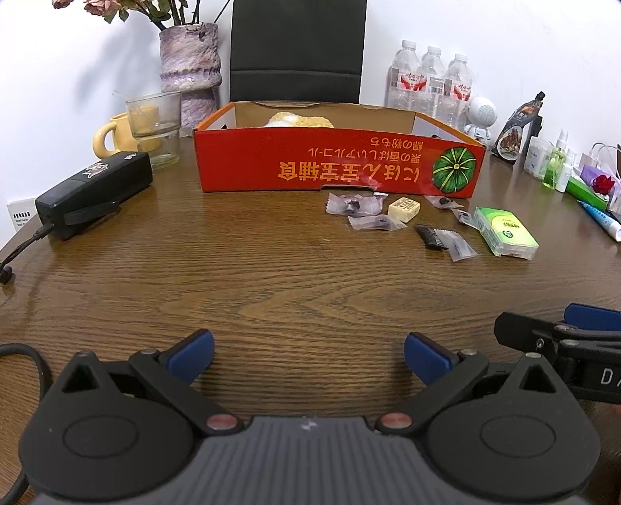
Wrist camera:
Operator: need distance the green tissue pack seen at (505, 231) to the surface at (229, 148)
I need it in centimeters. Round it. Return JSON.
Robot: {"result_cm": 28}
Operator: The surface at (300, 494) is how far from the camera (centimeters)? Round it. Return JSON.
Robot: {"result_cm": 4}
Operator: What's the camera's distance to the red cardboard box seen at (336, 164) (centimeters)? Round it. Return JSON.
Robot: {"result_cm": 30}
Operator: Can you tell if the vase seen at (191, 69) is closer to the camera than the black sachet seen at (430, 236)? Return JSON.
Robot: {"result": false}
Operator: Find the distance between the cream block seen at (404, 208) and the camera. I need it in centimeters. Round it. Return JSON.
Robot: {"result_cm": 27}
